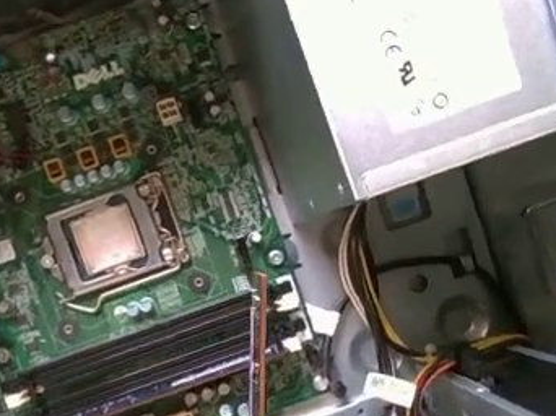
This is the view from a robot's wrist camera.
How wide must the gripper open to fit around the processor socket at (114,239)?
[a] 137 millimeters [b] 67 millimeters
[b]
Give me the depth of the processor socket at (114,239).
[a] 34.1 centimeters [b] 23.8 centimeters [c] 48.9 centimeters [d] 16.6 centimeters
[a]
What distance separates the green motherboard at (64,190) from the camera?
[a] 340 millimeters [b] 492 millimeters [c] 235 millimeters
[a]
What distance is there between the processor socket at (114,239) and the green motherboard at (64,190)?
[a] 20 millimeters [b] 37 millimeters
[b]
